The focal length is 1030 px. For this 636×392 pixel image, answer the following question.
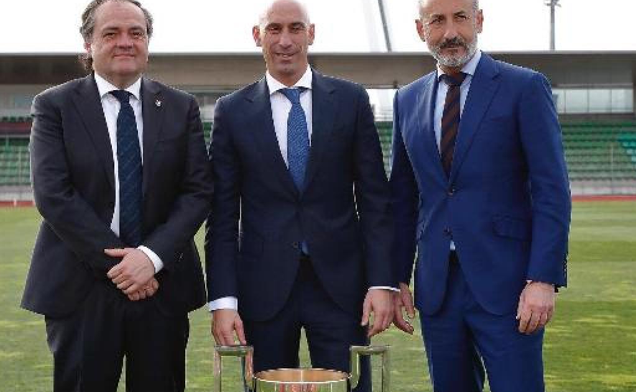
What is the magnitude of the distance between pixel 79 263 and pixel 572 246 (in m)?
11.6

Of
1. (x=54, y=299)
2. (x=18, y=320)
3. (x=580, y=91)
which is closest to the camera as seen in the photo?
(x=54, y=299)

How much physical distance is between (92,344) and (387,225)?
36.5 inches

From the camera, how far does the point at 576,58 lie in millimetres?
32773

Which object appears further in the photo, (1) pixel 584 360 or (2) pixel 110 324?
(1) pixel 584 360

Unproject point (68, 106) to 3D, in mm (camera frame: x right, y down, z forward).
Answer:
(-714, -257, 2937)

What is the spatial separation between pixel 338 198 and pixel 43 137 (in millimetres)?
877

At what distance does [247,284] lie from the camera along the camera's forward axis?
3068 millimetres

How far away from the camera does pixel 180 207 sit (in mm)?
2938

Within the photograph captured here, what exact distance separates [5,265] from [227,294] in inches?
360

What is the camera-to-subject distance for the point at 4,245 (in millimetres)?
14287

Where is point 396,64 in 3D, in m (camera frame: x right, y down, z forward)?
(2.49, -4.20, 32.78)

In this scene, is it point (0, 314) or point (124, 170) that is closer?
point (124, 170)

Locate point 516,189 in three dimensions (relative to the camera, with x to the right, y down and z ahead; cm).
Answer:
(57, -2, 294)

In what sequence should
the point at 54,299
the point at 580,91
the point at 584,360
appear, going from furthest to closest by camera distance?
1. the point at 580,91
2. the point at 584,360
3. the point at 54,299

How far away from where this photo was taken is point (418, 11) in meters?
2.98

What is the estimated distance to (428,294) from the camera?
3.00m

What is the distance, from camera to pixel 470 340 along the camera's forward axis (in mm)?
3022

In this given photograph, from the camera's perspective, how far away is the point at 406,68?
33352mm

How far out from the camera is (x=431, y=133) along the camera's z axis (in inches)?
117

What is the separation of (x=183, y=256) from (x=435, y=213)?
2.47 feet

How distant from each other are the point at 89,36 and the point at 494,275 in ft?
4.42
